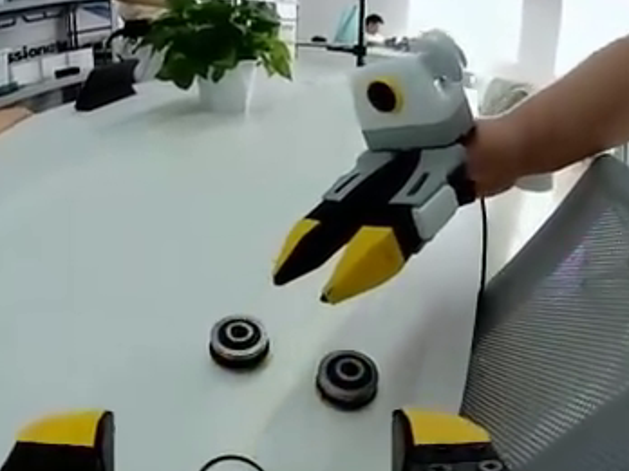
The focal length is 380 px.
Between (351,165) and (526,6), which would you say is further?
(526,6)

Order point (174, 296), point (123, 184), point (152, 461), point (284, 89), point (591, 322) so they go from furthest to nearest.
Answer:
point (284, 89)
point (123, 184)
point (174, 296)
point (591, 322)
point (152, 461)

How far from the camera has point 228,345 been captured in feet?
0.840

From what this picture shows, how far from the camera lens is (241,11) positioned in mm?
770

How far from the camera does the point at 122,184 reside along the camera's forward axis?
500mm

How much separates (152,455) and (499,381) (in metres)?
0.260

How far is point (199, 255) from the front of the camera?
1.225ft

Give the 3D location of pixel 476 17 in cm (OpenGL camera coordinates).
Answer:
(227.4, 293.7, -427.2)

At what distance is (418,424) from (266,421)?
156mm

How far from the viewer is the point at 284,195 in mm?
502

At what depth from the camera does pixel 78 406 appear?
20.8 cm

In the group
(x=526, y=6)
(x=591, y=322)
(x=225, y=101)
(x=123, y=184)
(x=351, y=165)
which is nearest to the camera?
(x=591, y=322)

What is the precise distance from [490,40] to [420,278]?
17.491ft

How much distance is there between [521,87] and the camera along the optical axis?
0.779 m

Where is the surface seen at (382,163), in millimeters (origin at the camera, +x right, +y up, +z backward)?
(49, 51, -269)

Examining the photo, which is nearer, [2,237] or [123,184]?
[2,237]

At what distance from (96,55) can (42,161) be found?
2349 mm

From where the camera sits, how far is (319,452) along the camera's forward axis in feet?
0.691

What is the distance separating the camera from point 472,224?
0.482m

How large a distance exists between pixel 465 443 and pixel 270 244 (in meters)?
0.331

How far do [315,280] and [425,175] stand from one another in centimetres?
16.4

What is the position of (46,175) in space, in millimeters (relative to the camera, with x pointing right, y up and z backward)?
(-444, 104, -522)

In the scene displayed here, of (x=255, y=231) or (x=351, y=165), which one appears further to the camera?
(x=351, y=165)
